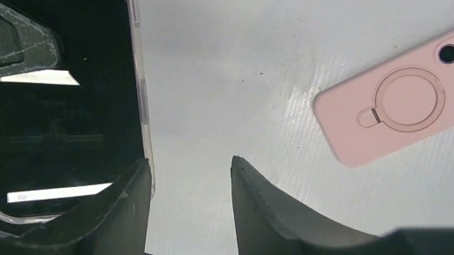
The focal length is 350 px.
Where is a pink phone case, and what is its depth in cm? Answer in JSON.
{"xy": [415, 95], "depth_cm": 29.6}
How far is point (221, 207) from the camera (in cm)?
35.2
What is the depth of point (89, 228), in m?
0.08
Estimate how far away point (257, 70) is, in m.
0.33
